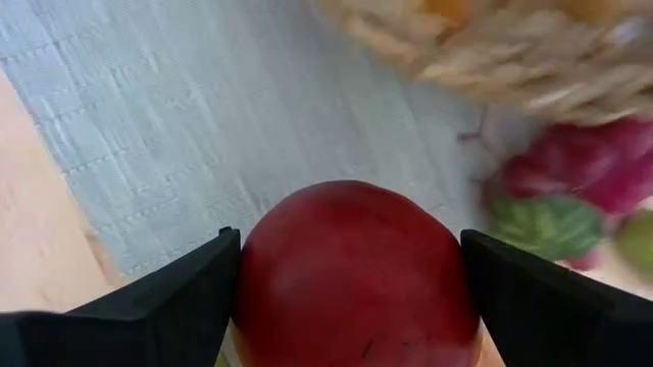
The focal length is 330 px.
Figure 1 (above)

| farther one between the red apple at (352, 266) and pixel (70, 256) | pixel (70, 256) |
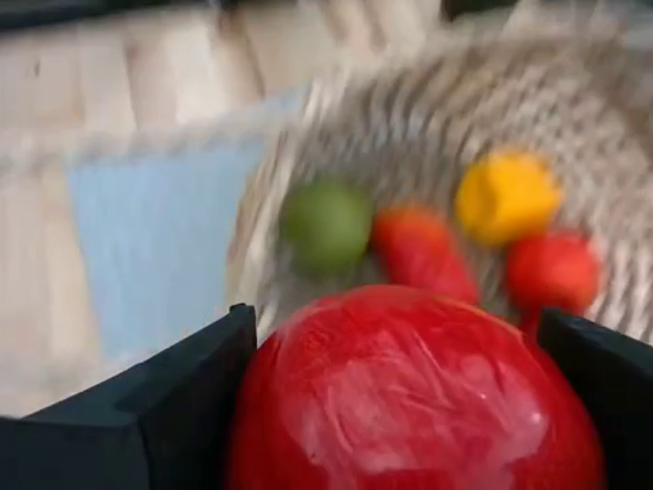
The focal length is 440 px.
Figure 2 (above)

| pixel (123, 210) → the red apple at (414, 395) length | 41.2cm |
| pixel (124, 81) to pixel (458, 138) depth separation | 6.4cm |
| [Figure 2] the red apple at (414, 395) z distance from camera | 7.1cm |
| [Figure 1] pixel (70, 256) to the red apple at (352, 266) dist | 15.3cm |
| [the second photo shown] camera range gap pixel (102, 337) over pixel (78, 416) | 32.0cm |
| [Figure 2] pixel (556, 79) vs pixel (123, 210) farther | pixel (123, 210) |
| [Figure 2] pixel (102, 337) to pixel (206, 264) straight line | 10.0cm |
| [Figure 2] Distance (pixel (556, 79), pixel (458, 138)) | 12.4cm |
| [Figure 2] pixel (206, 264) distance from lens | 40.5cm |
